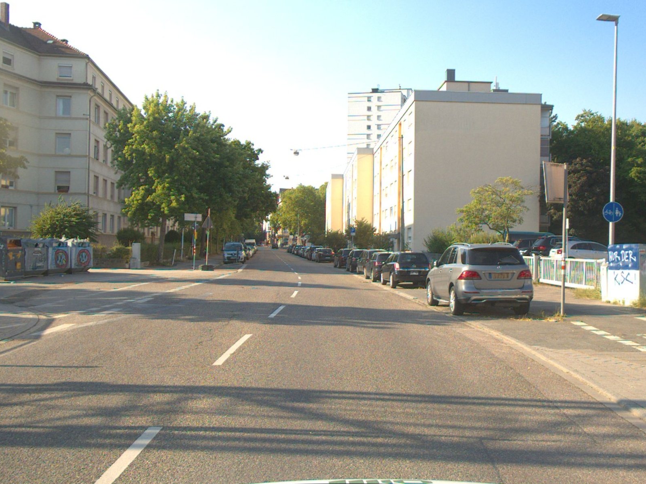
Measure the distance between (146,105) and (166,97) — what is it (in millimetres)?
1499

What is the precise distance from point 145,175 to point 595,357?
38505 mm

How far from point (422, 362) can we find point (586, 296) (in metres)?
13.4

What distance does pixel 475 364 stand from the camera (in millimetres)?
8941

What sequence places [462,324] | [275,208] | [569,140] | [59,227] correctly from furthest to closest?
[275,208], [569,140], [59,227], [462,324]

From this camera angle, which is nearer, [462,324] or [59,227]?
[462,324]

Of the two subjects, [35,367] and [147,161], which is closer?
[35,367]

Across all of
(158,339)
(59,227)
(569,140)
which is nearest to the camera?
(158,339)

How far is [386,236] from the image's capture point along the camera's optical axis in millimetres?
76832

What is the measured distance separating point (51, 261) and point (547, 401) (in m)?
28.1

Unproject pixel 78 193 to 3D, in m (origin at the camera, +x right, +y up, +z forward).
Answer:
(-20.33, 3.82, 54.90)

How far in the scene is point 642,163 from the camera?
60.9 meters

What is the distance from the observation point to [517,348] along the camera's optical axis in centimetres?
1069

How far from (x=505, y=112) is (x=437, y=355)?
57286 millimetres

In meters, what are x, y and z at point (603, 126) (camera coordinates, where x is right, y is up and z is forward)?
(28.71, 11.36, 65.83)

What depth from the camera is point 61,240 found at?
108 feet

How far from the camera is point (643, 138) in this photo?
247ft

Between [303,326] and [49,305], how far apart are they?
7.96 meters

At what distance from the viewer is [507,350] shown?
1049 centimetres

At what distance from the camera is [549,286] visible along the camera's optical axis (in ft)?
83.4

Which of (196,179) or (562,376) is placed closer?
(562,376)

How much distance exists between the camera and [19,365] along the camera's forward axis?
8640 mm

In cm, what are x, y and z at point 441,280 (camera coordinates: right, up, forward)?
(326, -103, 1786)
